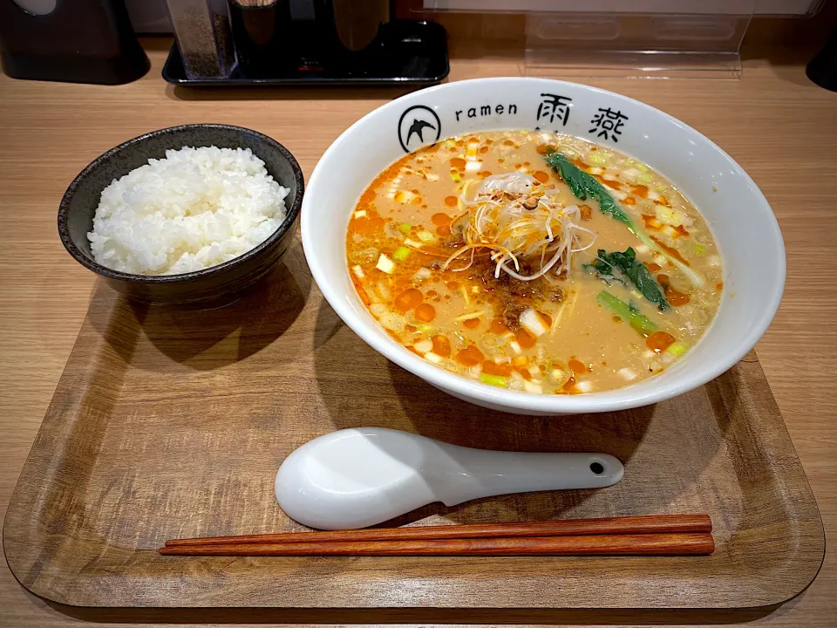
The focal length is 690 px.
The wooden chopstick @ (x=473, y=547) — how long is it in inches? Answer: It's 8.5in long.
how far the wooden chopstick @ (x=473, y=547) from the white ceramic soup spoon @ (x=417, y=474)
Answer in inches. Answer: That's roughly 1.4in.
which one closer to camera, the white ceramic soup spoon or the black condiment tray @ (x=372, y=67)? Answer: The white ceramic soup spoon is in front.
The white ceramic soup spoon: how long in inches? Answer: Estimated 5.6in.
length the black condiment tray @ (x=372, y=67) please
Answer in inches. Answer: I'd put the black condiment tray @ (x=372, y=67) at 8.1in.
